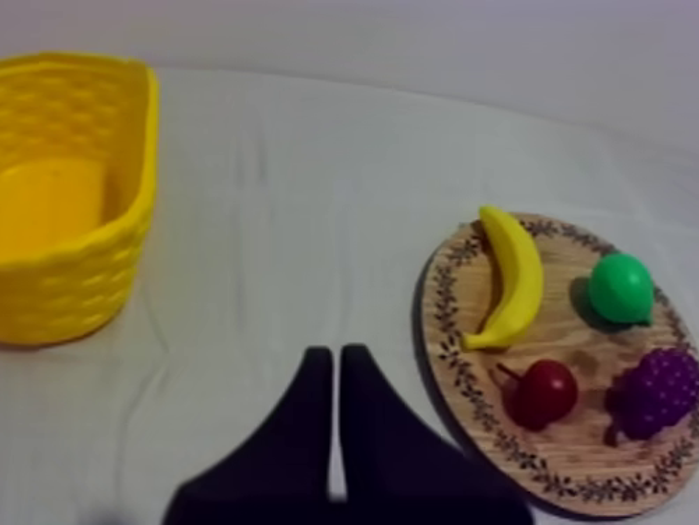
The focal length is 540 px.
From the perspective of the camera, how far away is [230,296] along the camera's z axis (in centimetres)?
42.5

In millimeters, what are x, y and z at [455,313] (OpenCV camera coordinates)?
(90, 43, 452)

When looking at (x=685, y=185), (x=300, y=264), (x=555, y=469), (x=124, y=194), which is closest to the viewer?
(x=555, y=469)

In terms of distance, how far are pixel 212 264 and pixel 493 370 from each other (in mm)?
248

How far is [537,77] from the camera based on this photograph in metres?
0.704

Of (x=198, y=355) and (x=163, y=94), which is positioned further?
(x=163, y=94)

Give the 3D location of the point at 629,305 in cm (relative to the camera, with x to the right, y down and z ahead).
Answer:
(26.4, 3.9, 45.7)

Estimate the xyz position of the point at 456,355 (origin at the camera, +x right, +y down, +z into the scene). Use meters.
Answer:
(0.086, 0.074, 0.423)

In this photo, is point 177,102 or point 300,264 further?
point 177,102

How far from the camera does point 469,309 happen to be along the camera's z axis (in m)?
0.460

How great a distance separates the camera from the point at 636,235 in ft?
2.036

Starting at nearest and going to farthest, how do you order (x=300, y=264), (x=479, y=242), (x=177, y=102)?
(x=300, y=264) < (x=479, y=242) < (x=177, y=102)

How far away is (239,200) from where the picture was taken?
1.635 feet

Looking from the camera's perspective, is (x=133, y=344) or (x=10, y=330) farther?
(x=133, y=344)

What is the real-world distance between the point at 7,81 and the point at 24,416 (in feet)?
0.930

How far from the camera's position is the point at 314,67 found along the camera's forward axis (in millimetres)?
656

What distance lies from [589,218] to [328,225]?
0.334 metres

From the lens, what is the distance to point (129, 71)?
40.8 centimetres

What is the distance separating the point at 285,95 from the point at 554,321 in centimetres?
40.1

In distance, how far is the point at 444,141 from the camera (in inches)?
25.23

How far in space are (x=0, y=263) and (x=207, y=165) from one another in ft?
0.939

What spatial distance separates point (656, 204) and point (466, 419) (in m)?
0.511

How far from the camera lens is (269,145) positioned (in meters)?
0.560
